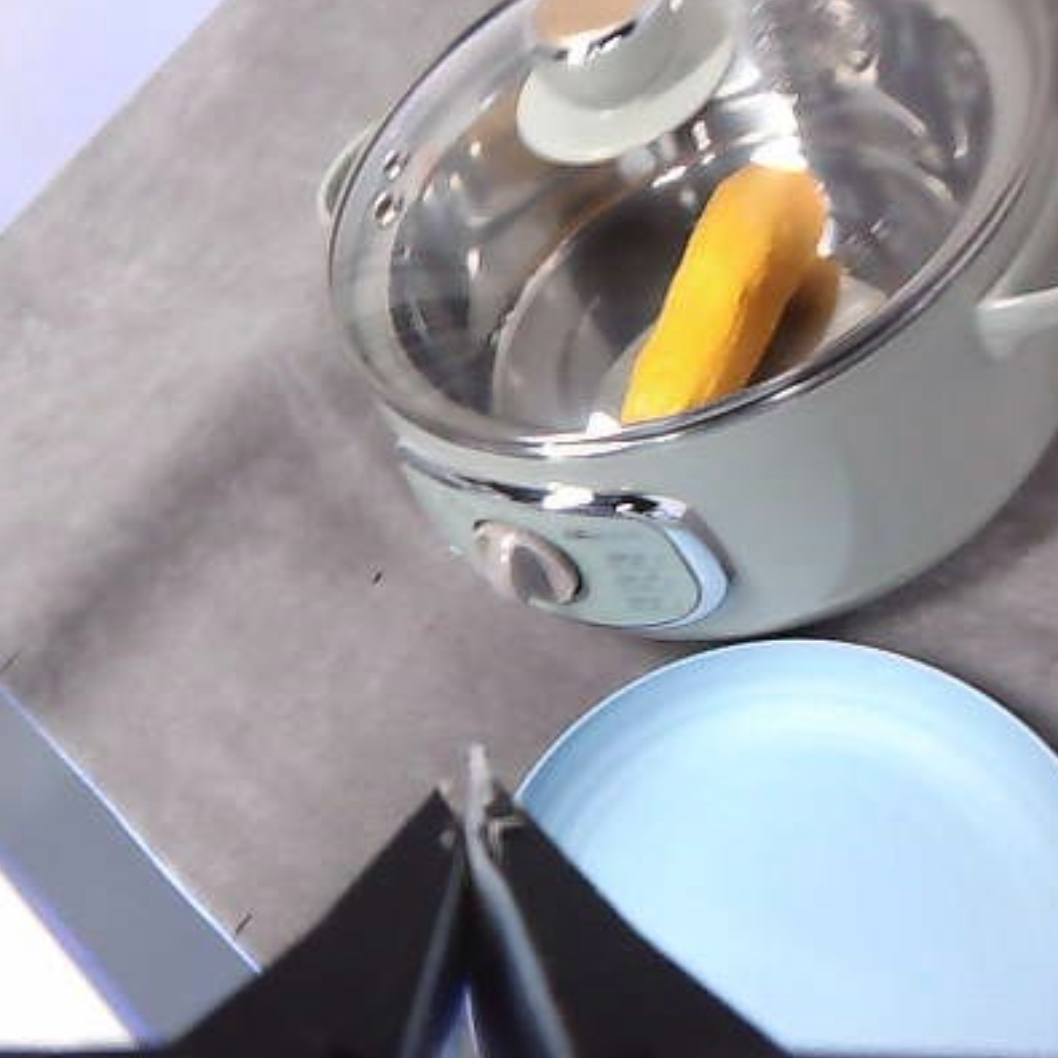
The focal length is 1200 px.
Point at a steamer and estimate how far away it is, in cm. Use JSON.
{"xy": [799, 518], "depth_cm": 36.3}
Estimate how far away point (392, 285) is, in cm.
44.1
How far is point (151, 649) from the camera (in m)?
0.577
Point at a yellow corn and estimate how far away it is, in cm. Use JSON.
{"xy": [732, 290], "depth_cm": 42.0}
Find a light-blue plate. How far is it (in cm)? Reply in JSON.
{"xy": [842, 855], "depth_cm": 38.6}
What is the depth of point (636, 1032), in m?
0.082
